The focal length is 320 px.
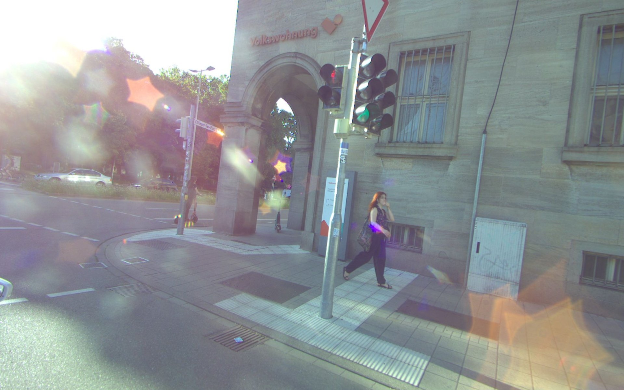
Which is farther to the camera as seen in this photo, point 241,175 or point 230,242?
point 241,175

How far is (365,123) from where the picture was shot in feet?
12.4

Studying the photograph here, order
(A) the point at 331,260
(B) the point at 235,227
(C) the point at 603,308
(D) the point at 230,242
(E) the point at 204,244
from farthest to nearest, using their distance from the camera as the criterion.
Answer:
(B) the point at 235,227, (D) the point at 230,242, (E) the point at 204,244, (A) the point at 331,260, (C) the point at 603,308

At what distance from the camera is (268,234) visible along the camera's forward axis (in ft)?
34.2

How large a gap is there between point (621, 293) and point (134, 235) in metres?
10.2

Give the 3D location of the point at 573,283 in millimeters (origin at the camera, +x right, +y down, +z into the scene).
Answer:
(4334, 1279, 5336)

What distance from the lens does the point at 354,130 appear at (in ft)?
12.6

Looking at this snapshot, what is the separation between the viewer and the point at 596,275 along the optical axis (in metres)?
5.25

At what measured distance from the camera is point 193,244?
25.1ft

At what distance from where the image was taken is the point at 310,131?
1271cm

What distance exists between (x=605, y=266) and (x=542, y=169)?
1.79 m

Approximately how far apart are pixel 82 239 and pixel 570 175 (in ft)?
32.2

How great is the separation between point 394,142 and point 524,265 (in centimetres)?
332

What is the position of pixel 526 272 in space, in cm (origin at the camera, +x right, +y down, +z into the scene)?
(377, 117, 566)

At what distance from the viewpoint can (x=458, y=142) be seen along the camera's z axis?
635 centimetres

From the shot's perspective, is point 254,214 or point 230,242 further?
point 254,214

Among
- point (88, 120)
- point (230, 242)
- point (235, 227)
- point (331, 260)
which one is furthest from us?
point (88, 120)

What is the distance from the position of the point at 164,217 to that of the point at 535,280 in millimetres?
12213

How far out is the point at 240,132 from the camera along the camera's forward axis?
30.7 ft

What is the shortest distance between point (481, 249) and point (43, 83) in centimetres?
3664

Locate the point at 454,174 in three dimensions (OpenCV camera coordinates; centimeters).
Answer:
(279, -56, 635)

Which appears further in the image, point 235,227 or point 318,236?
point 235,227

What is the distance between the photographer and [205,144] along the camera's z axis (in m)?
43.4
